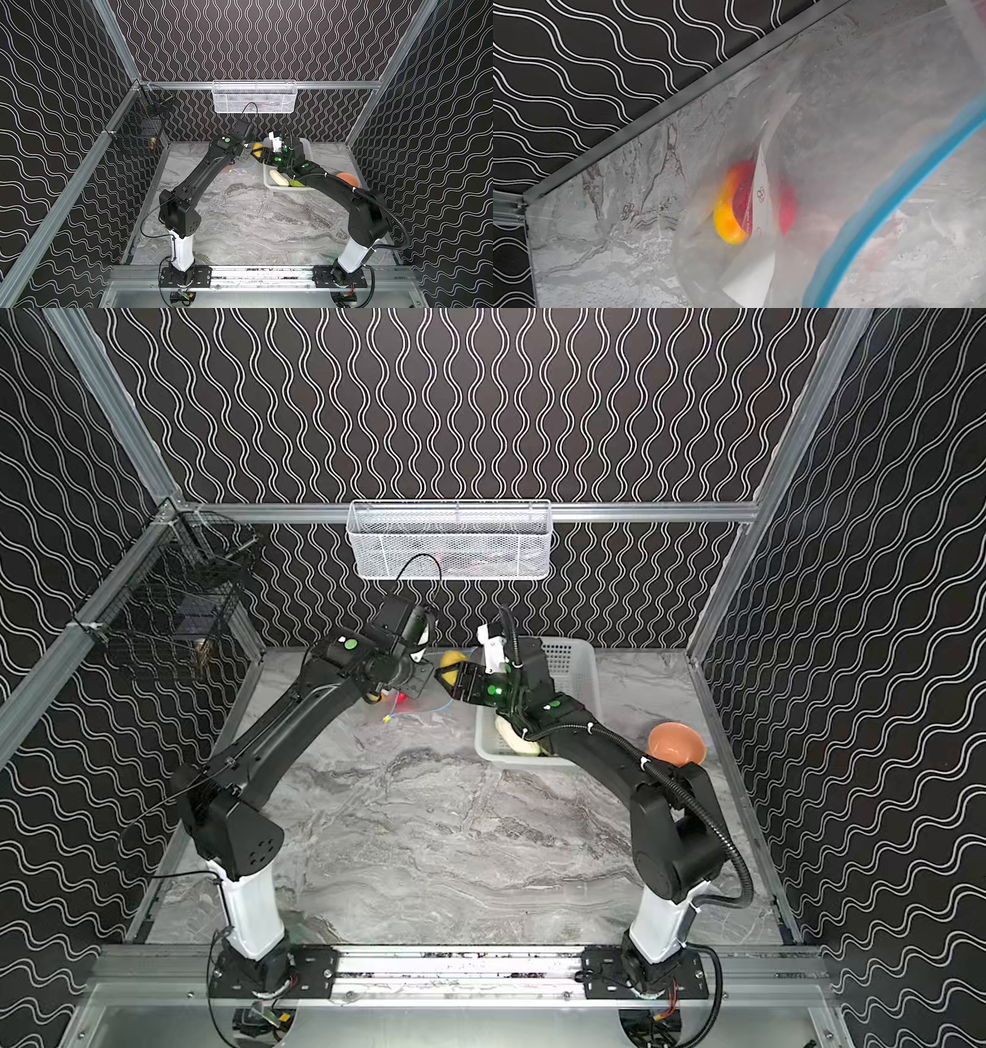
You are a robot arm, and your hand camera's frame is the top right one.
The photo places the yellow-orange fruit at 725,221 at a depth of 15.9 in.
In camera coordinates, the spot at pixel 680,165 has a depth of 18.2 in.
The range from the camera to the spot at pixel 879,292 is 12.1 in.
